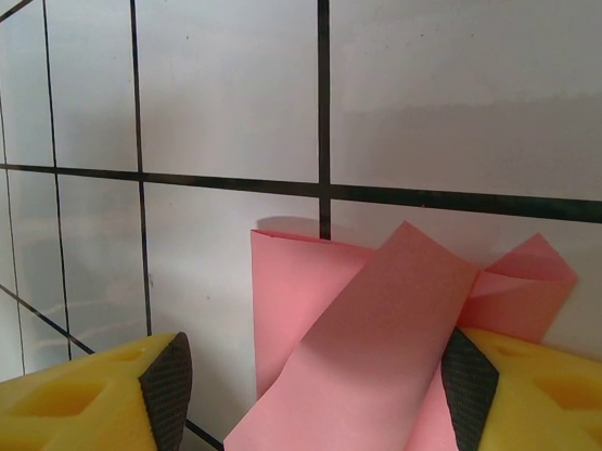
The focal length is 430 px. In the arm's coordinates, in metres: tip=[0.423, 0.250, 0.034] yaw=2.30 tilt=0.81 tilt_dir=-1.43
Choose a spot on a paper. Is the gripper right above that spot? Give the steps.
Paper: at (302, 274)
Spot straight below the gripper: (359, 332)
Error right in the picture ≈ -0.023 m
Error up in the picture ≈ 0.011 m
Picture right, in the arm's axes = (cos(yaw), sin(yaw)) = (cos(2.30), sin(2.30)) = (-0.666, 0.746)
Picture up, in the arm's axes = (-sin(yaw), cos(yaw)) = (-0.746, -0.666)
Move = error right * picture right + error up * picture up = -0.023 * (-0.666, 0.746) + 0.011 * (-0.746, -0.666) = (0.007, -0.024) m
Goal = tip + move = (0.423, 0.250) + (0.007, -0.024) = (0.430, 0.226) m
Length of the move = sqrt(0.007^2 + (-0.024)^2) = 0.025 m
Lined up (within 0.02 m)? 0.025 >= 0.02, so no
